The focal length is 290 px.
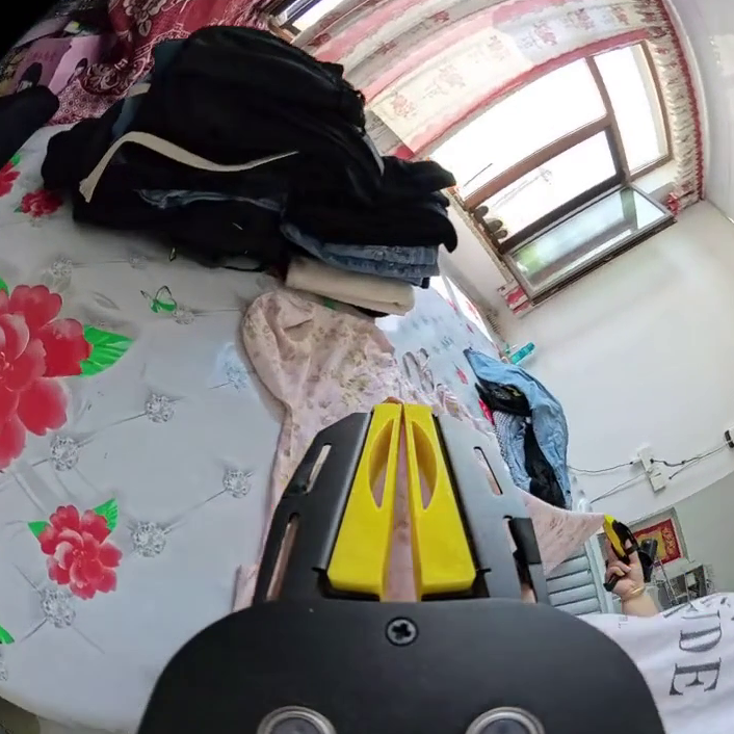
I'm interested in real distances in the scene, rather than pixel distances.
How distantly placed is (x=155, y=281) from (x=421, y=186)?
0.495 metres

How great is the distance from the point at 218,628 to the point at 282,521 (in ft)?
0.110

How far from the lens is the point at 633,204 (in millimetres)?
1576

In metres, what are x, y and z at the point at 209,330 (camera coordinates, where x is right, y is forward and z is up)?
(-0.214, 0.370, 0.054)

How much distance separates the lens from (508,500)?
0.071 metres

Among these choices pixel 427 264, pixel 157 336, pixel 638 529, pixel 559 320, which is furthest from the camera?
pixel 559 320

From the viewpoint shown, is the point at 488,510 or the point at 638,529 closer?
the point at 488,510

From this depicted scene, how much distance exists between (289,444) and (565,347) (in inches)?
89.40

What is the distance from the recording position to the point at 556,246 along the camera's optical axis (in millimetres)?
1994

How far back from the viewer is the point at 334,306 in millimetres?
634

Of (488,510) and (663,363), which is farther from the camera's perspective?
(663,363)

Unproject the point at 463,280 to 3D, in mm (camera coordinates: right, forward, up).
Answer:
(720, 2126, 682)

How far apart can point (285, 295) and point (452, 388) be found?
1.912 ft

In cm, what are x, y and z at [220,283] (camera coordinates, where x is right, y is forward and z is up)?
(-23.2, 42.9, 13.5)

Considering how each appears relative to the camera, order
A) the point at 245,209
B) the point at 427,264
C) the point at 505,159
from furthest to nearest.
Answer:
the point at 505,159
the point at 427,264
the point at 245,209

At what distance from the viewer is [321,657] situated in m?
0.036

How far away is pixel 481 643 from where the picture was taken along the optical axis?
35 mm

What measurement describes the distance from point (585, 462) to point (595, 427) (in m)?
0.256

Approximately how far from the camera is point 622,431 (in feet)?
4.787

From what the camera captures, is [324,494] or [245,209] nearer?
[324,494]

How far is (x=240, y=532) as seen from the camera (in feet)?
0.835

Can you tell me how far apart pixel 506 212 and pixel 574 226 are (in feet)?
1.975

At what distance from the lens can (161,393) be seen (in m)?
0.278
